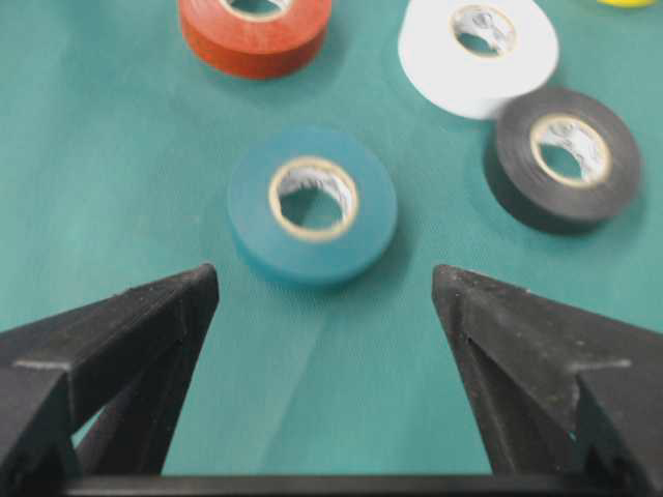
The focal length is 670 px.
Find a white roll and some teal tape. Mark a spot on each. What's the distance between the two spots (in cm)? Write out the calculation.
White roll: pixel (470, 83), depth ≈ 31.9 cm
Teal tape: pixel (288, 258), depth ≈ 27.0 cm
Gap across the image ≈ 11.8 cm
Depth gap = 31.9 − 27.0 = 4.9 cm
Total distance = √(gap across the image² + depth gap²) = √(11.8² + 4.9²) = 12.8 cm
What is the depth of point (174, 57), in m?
0.326
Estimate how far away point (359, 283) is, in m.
0.290
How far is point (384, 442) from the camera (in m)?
0.263
